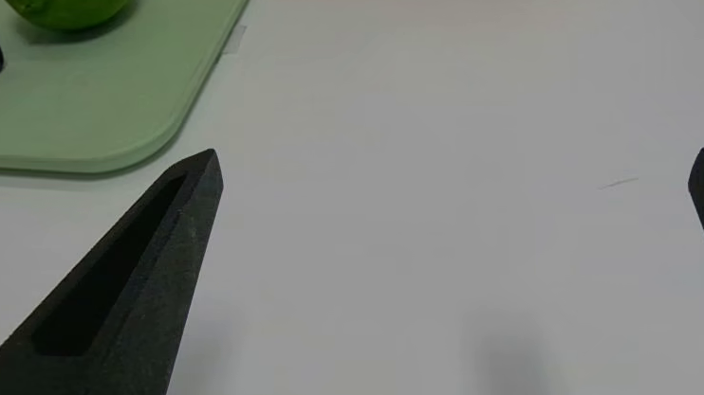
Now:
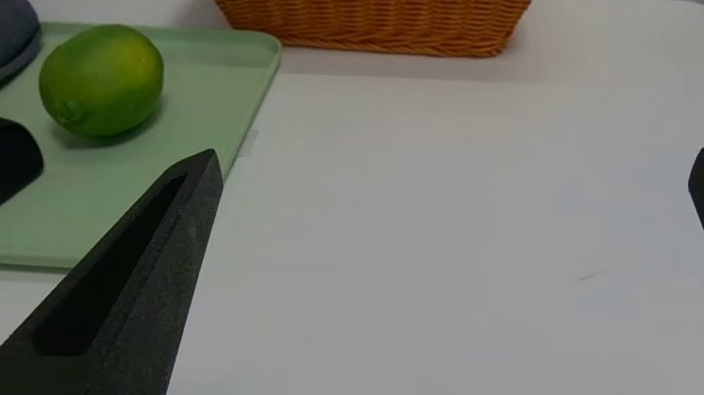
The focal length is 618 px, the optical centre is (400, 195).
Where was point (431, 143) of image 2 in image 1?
[439, 41]
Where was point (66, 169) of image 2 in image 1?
[30, 66]
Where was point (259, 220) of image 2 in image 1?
[246, 121]
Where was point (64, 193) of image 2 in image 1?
[27, 93]
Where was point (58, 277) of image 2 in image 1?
[18, 180]
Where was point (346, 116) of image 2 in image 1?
[345, 13]
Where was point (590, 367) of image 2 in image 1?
[619, 282]
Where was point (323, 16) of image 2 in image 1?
out of view
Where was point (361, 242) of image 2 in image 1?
[360, 146]
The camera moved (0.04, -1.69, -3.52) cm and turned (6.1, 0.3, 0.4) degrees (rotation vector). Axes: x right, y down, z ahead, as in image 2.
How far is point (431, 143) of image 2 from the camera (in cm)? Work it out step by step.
Match in image 1: (439, 41)
Lens distortion: small
With the camera's turn undone = (439, 41) rotated by (-6.1, -0.3, -0.4) degrees = (434, 109)
Disparity in y = 109 - 143 = -34 px
Pixels from centre = 109 - 195 = -86 px
Depth = (focal length * move down - pixels from centre * move ahead) / disparity = (618 * (-1.69) - (-86) * (-3.52)) / (-34) = (-1044.42 - 302.72) / (-34) = -1347.14 / (-34) = 39.6 cm
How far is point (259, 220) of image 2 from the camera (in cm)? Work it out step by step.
Match in image 1: (246, 121)
Lens distortion: small
With the camera's turn undone = (246, 121) rotated by (-6.1, -0.3, -0.4) degrees = (243, 188)
Disparity in y = 188 - 220 = -32 px
Pixels from centre = 188 - 195 = -7 px
Depth = (focal length * move down - pixels from centre * move ahead) / disparity = (618 * (-1.69) - (-7) * (-3.52)) / (-32) = (-1044.42 - 24.64) / (-32) = -1069.06 / (-32) = 33.4 cm
